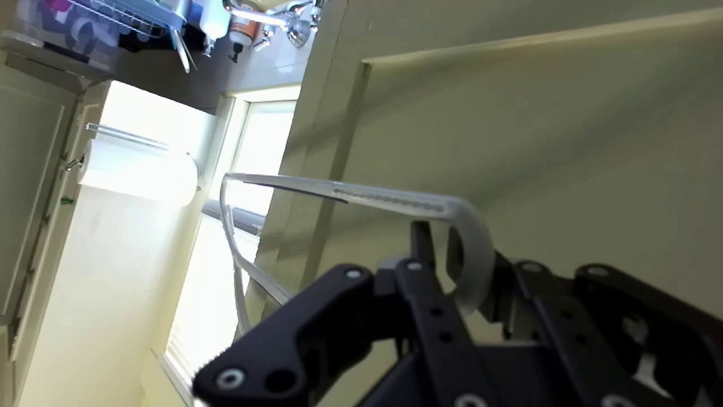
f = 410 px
1. The surface at [602, 363] — depth in mm? Number only.
79
2. Find the distance between the surface at [495, 144] and the camera. [mm] Number only.
227
3. The surface at [316, 317] or the surface at [243, 132]: which one is nearer the camera?
surface at [316, 317]
4. In terms of distance to the camera, which is greater: the surface at [375, 354] or the surface at [21, 61]?
surface at [21, 61]
